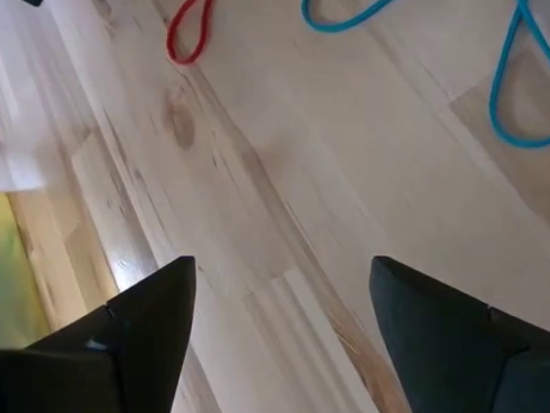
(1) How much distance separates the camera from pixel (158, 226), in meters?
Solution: approx. 0.245 meters
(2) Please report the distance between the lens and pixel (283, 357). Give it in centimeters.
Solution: approx. 19.6 centimeters
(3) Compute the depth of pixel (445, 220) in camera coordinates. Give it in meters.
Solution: approx. 0.158 meters
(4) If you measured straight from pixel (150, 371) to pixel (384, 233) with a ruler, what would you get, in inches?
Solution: approx. 4.9 inches
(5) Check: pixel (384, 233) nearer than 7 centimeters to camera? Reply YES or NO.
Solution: NO
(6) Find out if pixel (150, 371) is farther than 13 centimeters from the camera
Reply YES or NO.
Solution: NO
